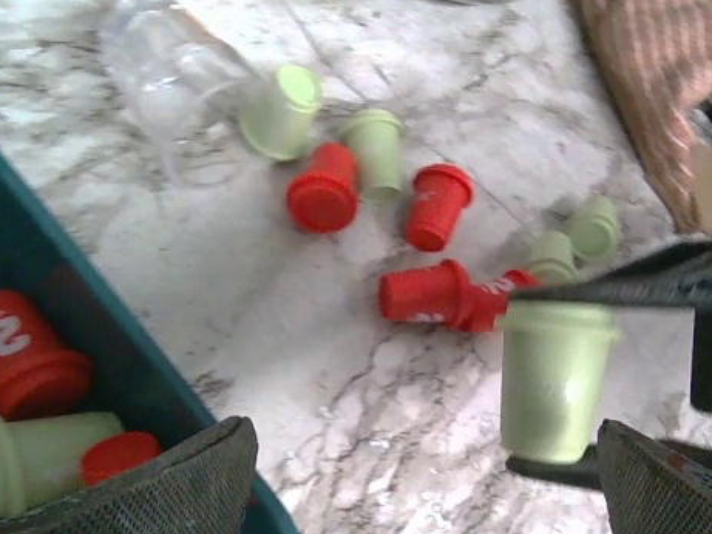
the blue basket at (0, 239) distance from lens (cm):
21.2
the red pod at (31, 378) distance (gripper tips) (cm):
13.9
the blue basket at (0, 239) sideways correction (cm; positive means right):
-14.6
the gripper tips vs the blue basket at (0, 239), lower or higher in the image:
lower
